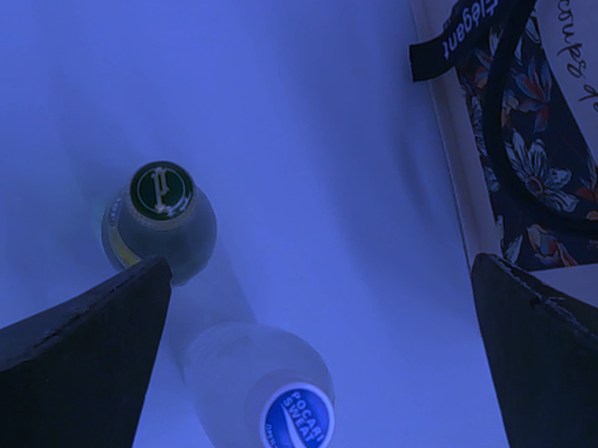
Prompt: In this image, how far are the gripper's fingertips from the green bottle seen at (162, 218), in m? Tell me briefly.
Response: About 0.09 m.

